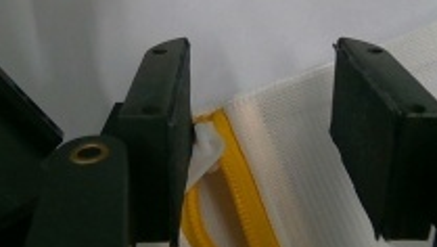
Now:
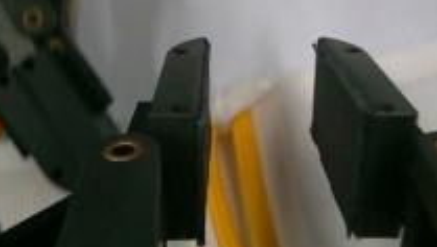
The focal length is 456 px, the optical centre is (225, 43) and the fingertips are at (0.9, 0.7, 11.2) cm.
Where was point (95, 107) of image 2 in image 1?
[42, 150]
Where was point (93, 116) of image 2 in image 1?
[41, 160]
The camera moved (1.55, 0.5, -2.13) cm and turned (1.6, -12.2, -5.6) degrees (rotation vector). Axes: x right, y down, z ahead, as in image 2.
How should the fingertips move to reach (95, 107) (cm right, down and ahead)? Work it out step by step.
Same point in image 1: (42, 150)
Lens distortion: small
Without the rotation = (42, 150) rotated by (-1.6, 12.2, 5.6) degrees = (137, 144)
Parallax in x = 137 - 95 = 42 px
Pixels from centre = 137 - 225 = -88 px
Depth = (focal length * move right - pixels from centre * move ahead) / parallax = (456 * 1.55 - (-88) * (-2.13)) / 42 = (706.8 - 187.44) / 42 = 519.36 / 42 = 12.4 cm
Right of the camera = (x - centre x) * depth / focal length = (95 - 225) * 12.4 / 456 = -3.5 cm
Down from the camera = (y - centre y) * depth / focal length = (107 - 43) * 12.4 / 456 = 1.7 cm
Offset = (right, down, depth) - fingertips = (-3.5, 1.7, 12.4) - (0.9, 0.7, 11.2) = (-4.4, 1.0, 1.2) cm
Between the fingers? maybe
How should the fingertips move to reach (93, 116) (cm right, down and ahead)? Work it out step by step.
Same point in image 1: (41, 160)
Lens distortion: small
Without the rotation = (41, 160) rotated by (-1.6, 12.2, 5.6) degrees = (135, 153)
Parallax in x = 135 - 93 = 42 px
Pixels from centre = 135 - 225 = -90 px
Depth = (focal length * move right - pixels from centre * move ahead) / parallax = (456 * 1.55 - (-90) * (-2.13)) / 42 = (706.8 - 191.7) / 42 = 515.1 / 42 = 12.3 cm
Right of the camera = (x - centre x) * depth / focal length = (93 - 225) * 12.3 / 456 = -3.6 cm
Down from the camera = (y - centre y) * depth / focal length = (116 - 43) * 12.3 / 456 = 2.0 cm
Offset = (right, down, depth) - fingertips = (-3.6, 2.0, 12.3) - (0.9, 0.7, 11.2) = (-4.5, 1.3, 1.1) cm
Between the fingers? maybe
